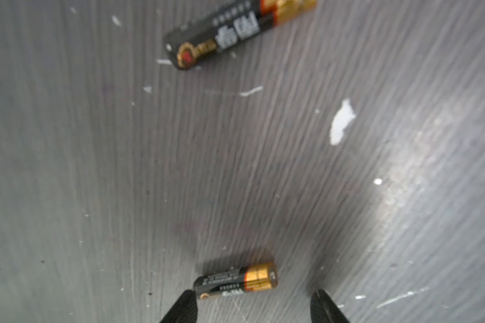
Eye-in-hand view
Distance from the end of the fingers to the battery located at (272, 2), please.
100 millimetres
